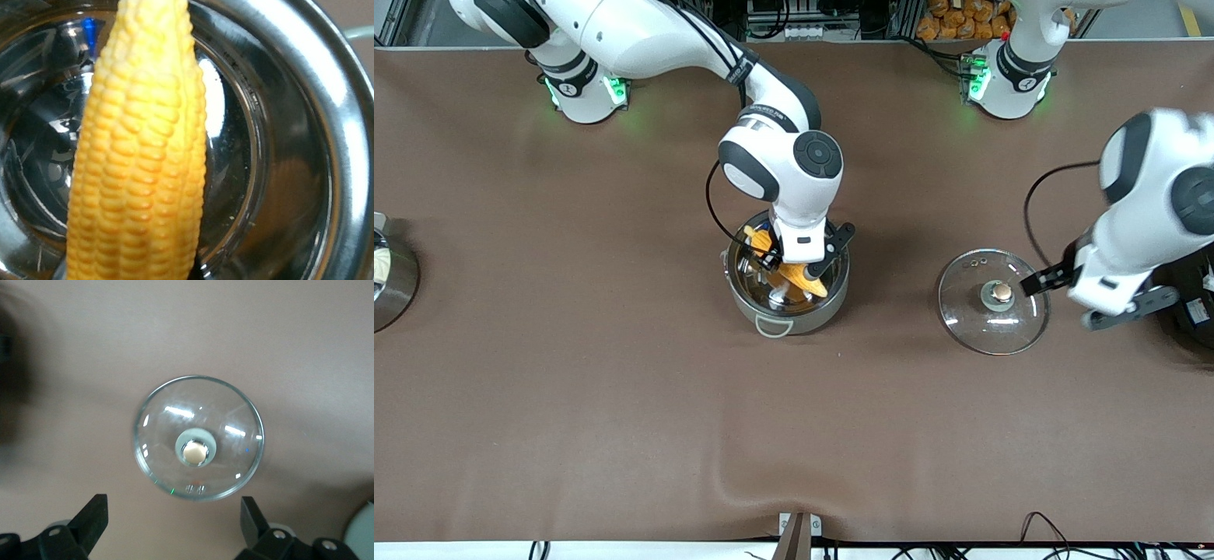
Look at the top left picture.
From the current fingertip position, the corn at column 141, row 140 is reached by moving 0.006 m right, 0.063 m up and 0.047 m back.
